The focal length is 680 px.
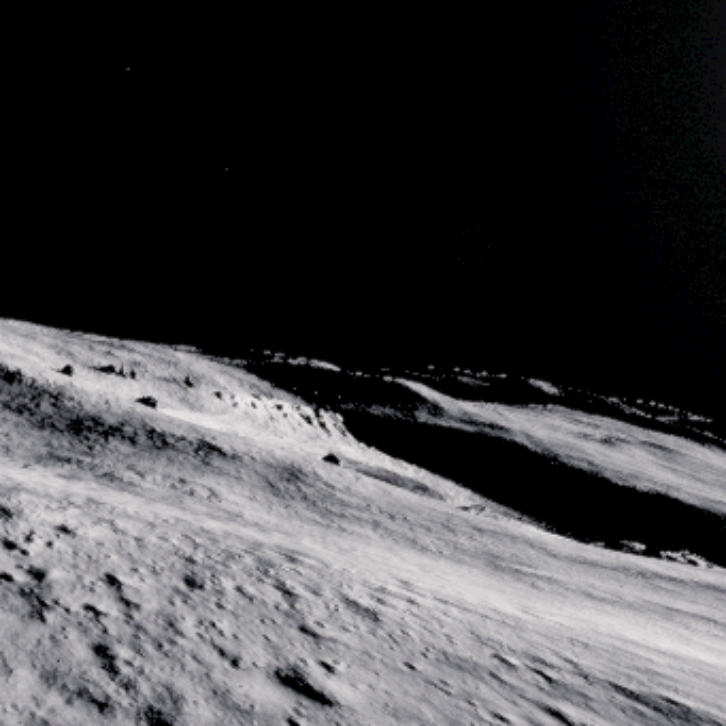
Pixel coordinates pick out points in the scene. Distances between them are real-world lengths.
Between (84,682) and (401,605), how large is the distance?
37.0 feet

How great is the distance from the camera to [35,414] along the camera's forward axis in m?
69.8

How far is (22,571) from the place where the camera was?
1553 cm

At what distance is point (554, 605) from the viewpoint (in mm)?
32297

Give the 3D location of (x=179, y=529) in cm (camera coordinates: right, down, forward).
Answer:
(-674, 596, 2520)

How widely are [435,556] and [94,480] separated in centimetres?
2225

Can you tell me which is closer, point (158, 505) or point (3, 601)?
point (3, 601)

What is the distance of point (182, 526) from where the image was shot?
85.4ft

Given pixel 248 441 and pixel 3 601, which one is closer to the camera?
pixel 3 601

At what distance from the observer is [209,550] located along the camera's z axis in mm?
21965

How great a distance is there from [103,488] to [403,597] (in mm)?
24333

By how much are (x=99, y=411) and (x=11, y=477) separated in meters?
49.0

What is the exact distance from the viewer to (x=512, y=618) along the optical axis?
78.7 ft

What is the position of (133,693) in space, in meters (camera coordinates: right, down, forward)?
(-3.82, 5.38, 11.64)

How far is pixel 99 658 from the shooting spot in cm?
1242

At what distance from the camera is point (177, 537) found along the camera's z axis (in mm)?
22692

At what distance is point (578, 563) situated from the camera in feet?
174

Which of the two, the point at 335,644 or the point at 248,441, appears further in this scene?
the point at 248,441

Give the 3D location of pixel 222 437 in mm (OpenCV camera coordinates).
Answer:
(-15966, 8155, 76813)

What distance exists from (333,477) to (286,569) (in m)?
47.7

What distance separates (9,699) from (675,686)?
1657 centimetres

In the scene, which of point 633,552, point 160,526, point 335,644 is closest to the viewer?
point 335,644

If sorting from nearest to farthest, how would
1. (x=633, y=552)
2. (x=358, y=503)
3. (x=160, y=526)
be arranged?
1. (x=160, y=526)
2. (x=358, y=503)
3. (x=633, y=552)
